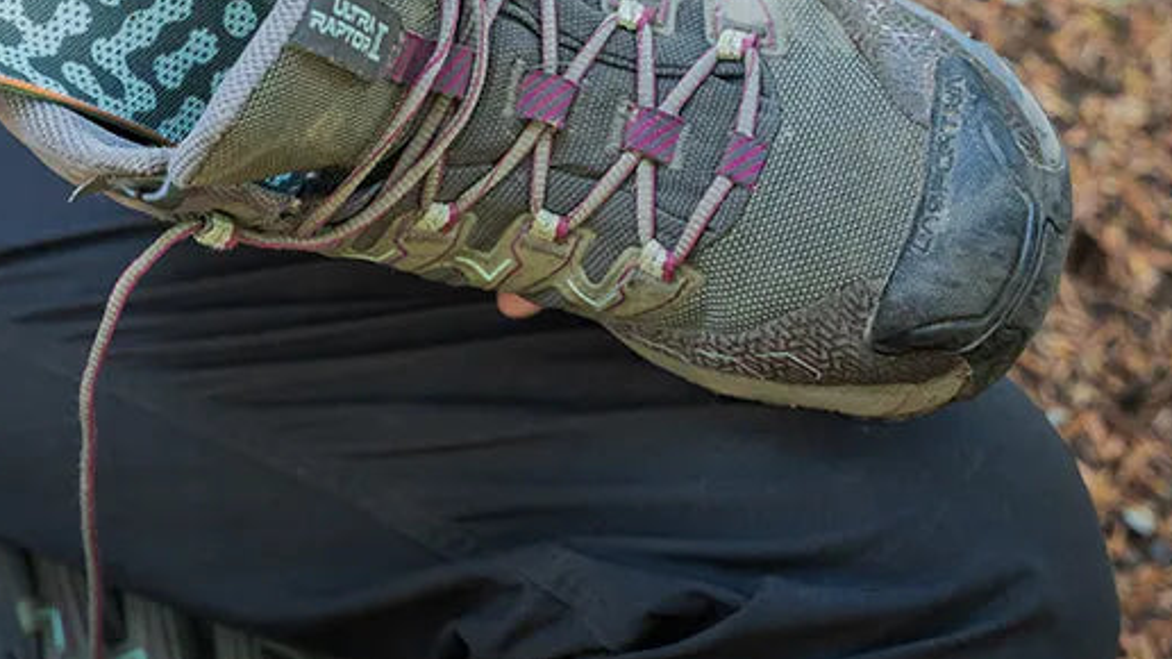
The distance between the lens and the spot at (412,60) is 65cm.
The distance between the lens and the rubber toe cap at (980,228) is 67cm.
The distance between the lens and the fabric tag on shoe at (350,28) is 62cm.
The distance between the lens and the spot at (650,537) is 69cm.
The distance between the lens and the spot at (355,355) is 71cm.
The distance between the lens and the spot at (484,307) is 72cm.
